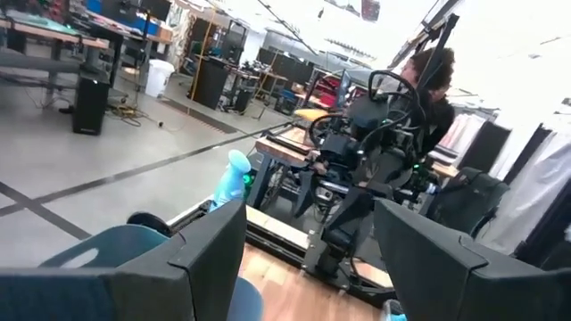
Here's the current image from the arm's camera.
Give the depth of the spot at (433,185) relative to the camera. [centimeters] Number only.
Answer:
155
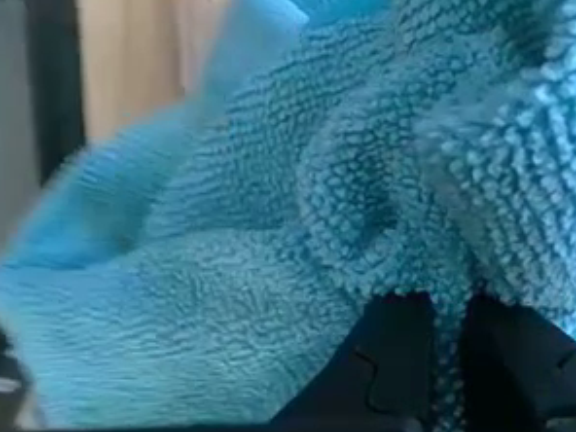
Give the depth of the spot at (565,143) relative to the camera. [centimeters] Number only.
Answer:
8
